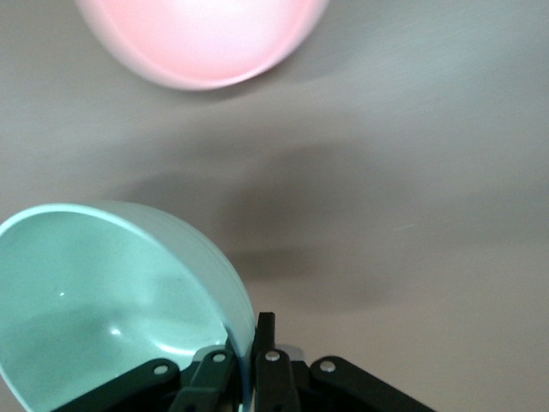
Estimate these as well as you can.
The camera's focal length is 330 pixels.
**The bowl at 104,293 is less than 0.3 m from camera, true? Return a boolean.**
true

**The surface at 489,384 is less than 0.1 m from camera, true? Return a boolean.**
false

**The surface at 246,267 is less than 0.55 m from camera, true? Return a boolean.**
true

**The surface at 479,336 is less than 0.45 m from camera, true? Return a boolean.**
true

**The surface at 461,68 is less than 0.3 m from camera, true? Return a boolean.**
true

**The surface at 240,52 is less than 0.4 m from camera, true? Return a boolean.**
true

